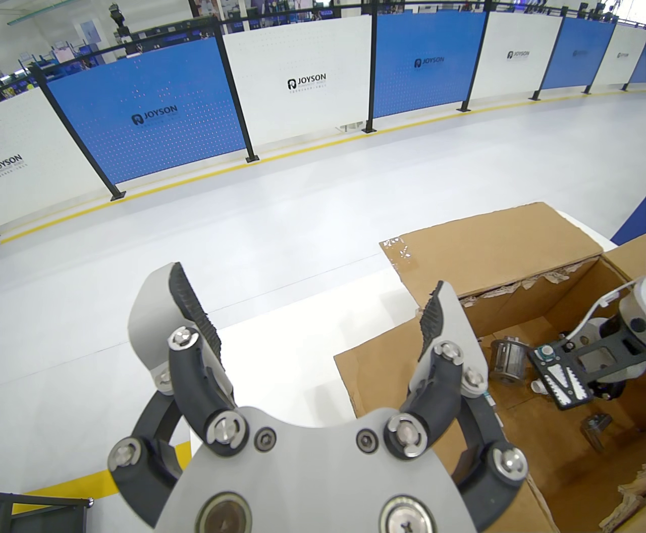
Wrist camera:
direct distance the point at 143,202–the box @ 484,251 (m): 2.82
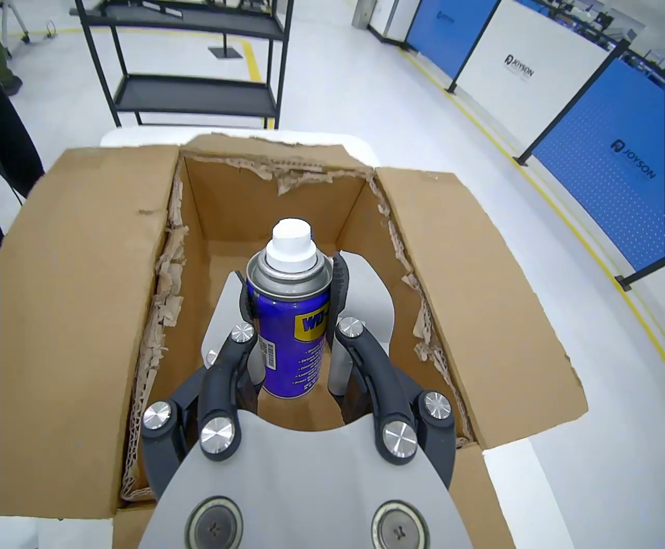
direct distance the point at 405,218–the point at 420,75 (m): 4.10
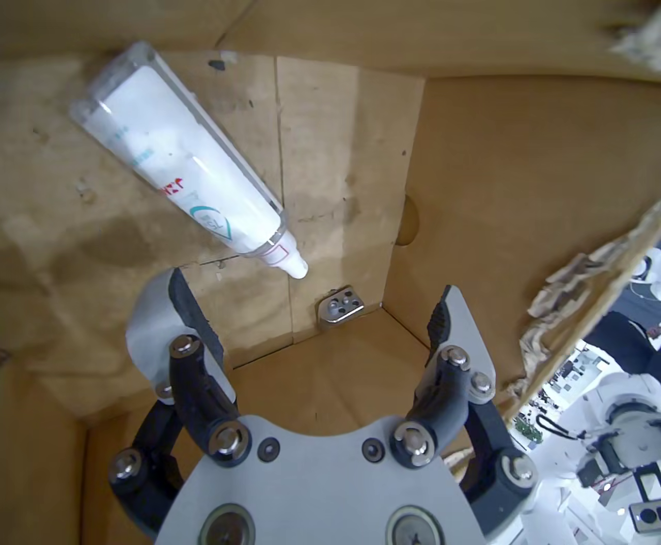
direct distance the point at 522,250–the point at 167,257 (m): 0.22
